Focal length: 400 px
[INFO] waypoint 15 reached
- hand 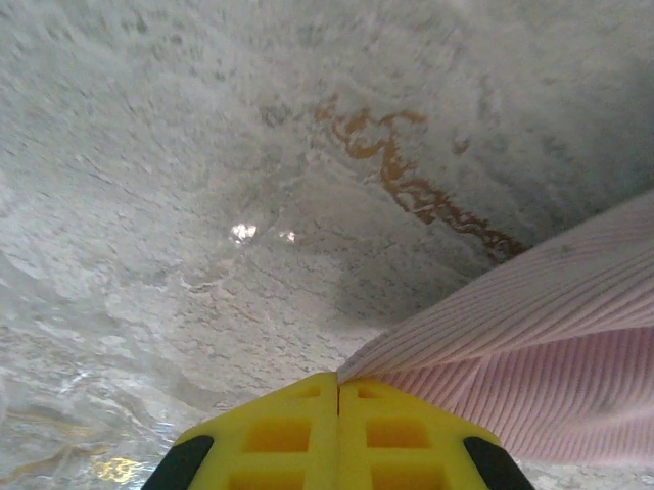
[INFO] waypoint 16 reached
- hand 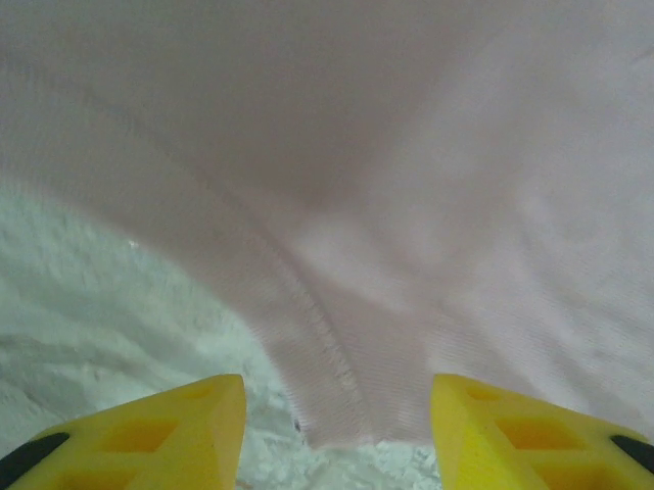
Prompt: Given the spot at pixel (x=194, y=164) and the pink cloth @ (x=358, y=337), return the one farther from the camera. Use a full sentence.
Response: In this photo, of the spot at pixel (x=194, y=164) and the pink cloth @ (x=358, y=337), the more distant one is the pink cloth @ (x=358, y=337).

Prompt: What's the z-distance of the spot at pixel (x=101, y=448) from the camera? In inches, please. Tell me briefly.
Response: The spot at pixel (x=101, y=448) sits 2.4 inches from the camera.

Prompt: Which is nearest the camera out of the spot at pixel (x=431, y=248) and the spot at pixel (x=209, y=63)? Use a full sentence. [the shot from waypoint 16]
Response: The nearer to the camera, of the spot at pixel (x=431, y=248) and the spot at pixel (x=209, y=63), is the spot at pixel (x=209, y=63).

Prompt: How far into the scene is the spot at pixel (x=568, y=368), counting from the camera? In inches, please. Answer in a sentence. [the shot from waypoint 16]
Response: The distance between the camera and the spot at pixel (x=568, y=368) comes out to 6.7 inches.

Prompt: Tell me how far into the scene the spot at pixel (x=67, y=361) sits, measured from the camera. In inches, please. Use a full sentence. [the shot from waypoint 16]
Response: The camera is separated from the spot at pixel (x=67, y=361) by 5.6 inches.

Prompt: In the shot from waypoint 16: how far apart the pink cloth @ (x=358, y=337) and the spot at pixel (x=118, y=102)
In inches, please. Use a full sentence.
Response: The direct distance between the pink cloth @ (x=358, y=337) and the spot at pixel (x=118, y=102) works out to 4.4 inches.

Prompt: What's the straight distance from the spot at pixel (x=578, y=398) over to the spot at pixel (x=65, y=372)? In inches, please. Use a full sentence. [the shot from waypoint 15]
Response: The 3D distance between the spot at pixel (x=578, y=398) and the spot at pixel (x=65, y=372) comes to 6.9 inches.

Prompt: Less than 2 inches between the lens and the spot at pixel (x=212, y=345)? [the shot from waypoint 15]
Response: no

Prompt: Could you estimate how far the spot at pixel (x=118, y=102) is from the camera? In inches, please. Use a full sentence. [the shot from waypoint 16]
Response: Relative to the camera, the spot at pixel (x=118, y=102) sits at a depth of 4.4 inches.

